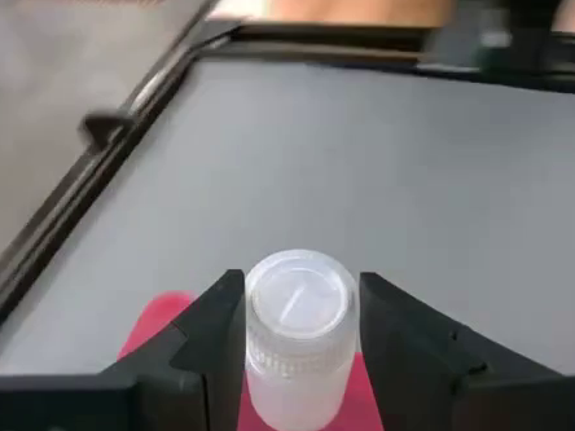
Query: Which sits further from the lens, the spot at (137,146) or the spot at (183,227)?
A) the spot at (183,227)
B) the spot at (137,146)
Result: B
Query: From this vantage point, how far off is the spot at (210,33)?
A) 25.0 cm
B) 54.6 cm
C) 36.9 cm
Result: B
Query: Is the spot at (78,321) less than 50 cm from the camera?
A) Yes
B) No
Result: A
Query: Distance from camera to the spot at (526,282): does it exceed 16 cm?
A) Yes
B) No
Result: A
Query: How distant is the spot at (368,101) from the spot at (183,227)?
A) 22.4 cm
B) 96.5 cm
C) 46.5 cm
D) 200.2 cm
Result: A
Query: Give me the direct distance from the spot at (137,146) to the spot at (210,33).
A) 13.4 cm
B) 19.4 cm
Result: B
